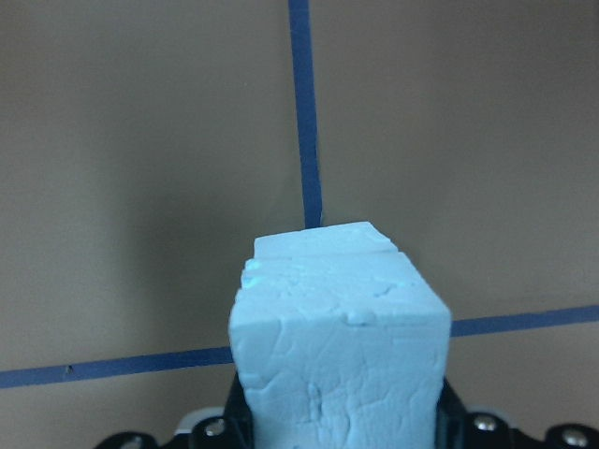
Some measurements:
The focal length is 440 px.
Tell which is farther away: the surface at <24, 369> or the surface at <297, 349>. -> surface at <24, 369>
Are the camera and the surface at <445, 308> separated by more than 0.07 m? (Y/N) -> Y
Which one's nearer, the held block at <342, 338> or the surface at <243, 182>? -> held block at <342, 338>
